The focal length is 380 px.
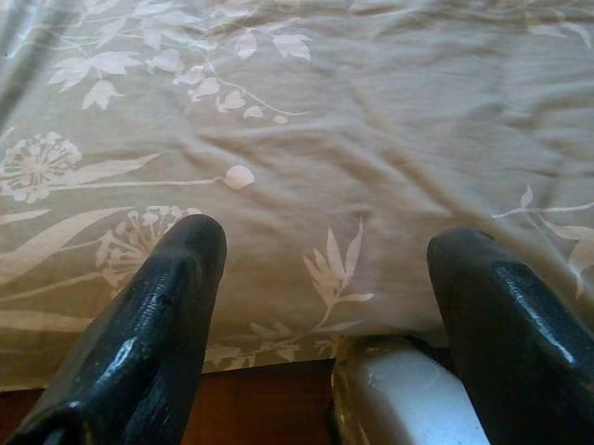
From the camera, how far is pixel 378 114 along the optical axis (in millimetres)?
315

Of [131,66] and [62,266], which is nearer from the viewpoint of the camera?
[62,266]

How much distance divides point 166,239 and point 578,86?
1.320ft

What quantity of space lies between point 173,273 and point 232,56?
31.6 centimetres

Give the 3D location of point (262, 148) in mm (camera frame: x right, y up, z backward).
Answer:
(-28, 57, -296)

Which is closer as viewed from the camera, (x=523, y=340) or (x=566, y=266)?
(x=523, y=340)

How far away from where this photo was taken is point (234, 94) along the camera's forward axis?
0.320 meters

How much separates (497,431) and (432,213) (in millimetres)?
223

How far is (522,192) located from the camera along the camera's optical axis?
29.1 centimetres

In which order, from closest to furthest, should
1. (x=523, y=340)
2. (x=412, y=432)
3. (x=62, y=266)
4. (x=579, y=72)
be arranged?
(x=523, y=340), (x=412, y=432), (x=62, y=266), (x=579, y=72)

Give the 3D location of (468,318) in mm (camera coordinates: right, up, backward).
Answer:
(37, -21, -81)

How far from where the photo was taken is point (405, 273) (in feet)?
0.903

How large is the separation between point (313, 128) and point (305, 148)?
0.021 metres

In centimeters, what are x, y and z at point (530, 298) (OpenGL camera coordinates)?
(4.1, -1.4, -6.5)

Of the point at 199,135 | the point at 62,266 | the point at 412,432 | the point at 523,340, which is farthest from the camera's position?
the point at 199,135

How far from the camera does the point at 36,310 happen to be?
262mm

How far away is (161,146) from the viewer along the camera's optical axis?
0.964ft

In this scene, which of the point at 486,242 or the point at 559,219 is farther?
the point at 559,219

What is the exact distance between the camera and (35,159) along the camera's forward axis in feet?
0.930

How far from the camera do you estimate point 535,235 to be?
0.279 metres

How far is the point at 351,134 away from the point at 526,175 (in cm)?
14.4

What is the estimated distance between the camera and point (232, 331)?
0.287m

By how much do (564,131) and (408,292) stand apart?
0.200m
